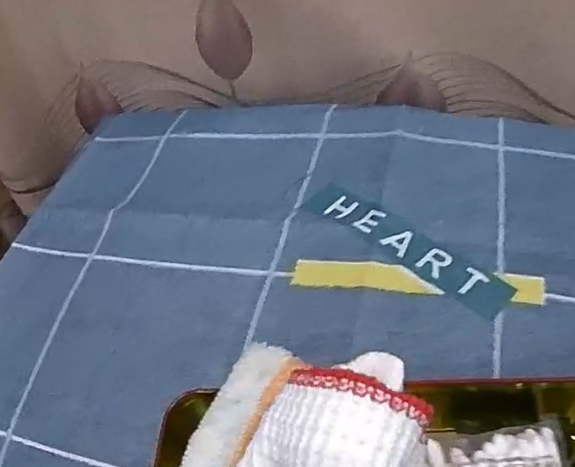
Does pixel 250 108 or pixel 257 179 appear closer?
pixel 257 179

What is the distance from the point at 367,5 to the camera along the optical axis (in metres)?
0.327

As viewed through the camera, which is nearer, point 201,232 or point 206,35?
point 201,232

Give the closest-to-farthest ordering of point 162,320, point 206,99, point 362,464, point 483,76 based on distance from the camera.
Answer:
1. point 362,464
2. point 162,320
3. point 483,76
4. point 206,99

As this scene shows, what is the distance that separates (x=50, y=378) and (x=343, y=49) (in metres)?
0.288

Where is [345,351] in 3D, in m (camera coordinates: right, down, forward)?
(0.028, 0.056, 0.244)

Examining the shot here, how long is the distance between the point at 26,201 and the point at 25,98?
0.367ft

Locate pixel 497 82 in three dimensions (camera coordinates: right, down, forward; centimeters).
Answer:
(14.5, -11.5, 34.1)

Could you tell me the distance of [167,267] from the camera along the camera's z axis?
0.993 ft

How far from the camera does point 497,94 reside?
348mm

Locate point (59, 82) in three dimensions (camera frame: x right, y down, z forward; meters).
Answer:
(-0.208, -0.148, 0.434)

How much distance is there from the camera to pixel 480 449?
0.140m

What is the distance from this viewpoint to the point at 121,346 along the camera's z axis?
0.269 meters

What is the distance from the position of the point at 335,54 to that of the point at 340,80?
0.022 metres

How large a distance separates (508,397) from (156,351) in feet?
0.587

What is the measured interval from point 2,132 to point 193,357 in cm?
31.6

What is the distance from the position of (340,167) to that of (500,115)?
134 millimetres

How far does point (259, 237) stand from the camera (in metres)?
0.306

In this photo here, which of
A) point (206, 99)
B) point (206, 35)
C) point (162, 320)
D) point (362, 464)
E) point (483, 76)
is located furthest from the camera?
point (206, 99)

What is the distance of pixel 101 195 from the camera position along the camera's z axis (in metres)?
0.361

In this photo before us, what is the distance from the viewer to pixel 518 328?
232mm

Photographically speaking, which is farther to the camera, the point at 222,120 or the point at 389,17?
the point at 222,120

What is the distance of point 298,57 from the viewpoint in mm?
372
